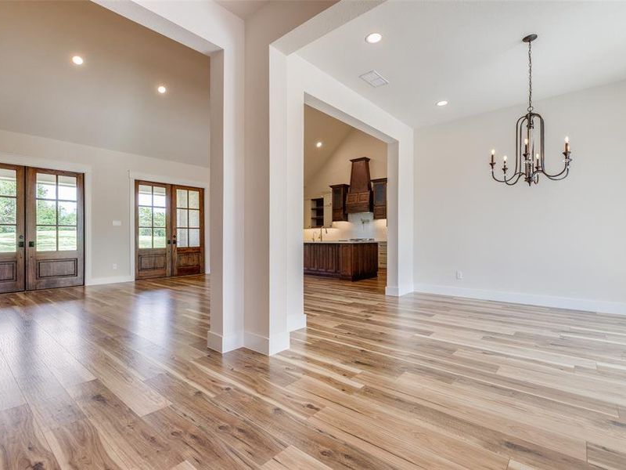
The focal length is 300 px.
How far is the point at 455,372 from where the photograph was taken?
2.14 meters

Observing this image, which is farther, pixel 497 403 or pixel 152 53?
pixel 152 53

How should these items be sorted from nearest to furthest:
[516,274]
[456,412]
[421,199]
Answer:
[456,412], [516,274], [421,199]

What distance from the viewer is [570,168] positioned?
398cm

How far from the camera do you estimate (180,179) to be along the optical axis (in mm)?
7771

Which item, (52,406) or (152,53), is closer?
(52,406)

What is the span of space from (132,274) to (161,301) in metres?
2.86

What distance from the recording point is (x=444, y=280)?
16.6 ft

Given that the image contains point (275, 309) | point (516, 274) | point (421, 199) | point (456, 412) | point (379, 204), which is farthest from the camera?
point (379, 204)

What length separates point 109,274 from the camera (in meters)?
6.68

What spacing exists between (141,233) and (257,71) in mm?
5959

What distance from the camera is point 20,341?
2.93 m

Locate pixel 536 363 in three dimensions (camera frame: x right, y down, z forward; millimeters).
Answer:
(1728, 988, 2282)

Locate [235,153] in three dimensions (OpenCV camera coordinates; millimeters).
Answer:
(-664, -709, 2637)

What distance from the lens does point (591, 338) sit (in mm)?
2818

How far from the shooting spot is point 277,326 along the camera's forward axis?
2562 millimetres

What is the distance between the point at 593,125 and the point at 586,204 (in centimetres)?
102

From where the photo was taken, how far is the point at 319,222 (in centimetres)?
1049

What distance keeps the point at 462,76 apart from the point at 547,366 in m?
3.17

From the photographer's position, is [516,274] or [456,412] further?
[516,274]

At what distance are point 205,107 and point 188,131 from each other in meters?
0.93

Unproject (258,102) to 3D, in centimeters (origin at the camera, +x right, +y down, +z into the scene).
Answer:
(-46, -113, 258)

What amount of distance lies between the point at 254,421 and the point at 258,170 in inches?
71.7
